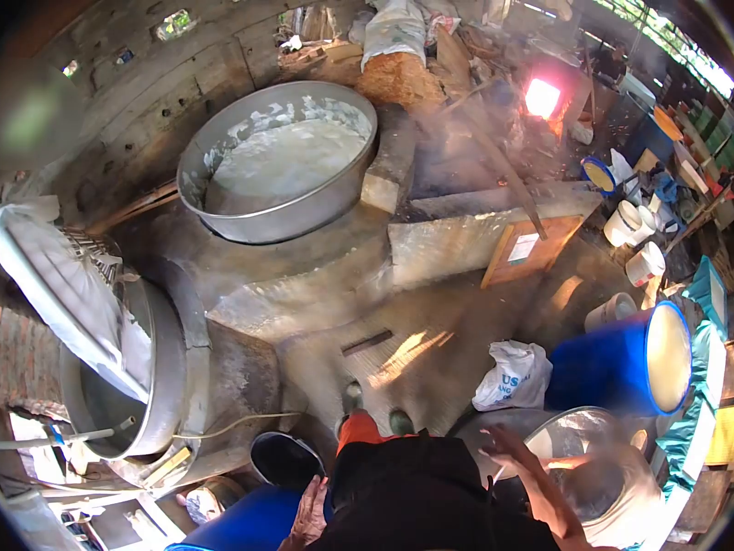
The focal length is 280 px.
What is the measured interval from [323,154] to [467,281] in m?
1.065

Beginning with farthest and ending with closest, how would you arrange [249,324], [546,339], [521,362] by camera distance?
[546,339] > [521,362] > [249,324]

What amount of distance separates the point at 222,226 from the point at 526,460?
1.206 m

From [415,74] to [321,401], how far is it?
78.77 inches

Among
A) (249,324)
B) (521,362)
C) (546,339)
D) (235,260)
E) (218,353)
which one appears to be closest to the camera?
(218,353)

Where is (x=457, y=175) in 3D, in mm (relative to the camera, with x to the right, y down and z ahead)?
(455, -501, 1292)

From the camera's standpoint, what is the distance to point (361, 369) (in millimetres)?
1422

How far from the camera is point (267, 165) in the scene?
50.92 inches

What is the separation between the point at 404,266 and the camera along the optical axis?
1.366 m

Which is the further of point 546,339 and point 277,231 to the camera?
point 546,339

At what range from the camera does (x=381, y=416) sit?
4.329 feet

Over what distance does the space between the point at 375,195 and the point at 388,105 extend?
515 millimetres

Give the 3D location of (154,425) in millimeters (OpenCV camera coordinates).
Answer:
(-732, 516, 647)

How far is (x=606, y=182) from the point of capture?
182.0 cm

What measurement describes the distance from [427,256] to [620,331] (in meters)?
1.329

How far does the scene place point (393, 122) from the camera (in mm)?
1079

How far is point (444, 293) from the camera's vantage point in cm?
155.9

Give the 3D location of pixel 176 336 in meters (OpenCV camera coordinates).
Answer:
(-0.721, 0.231, 0.863)

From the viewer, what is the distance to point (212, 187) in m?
1.289

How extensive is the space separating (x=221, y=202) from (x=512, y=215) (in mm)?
1367

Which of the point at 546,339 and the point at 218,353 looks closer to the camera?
the point at 218,353

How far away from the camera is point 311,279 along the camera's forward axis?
99.6 centimetres
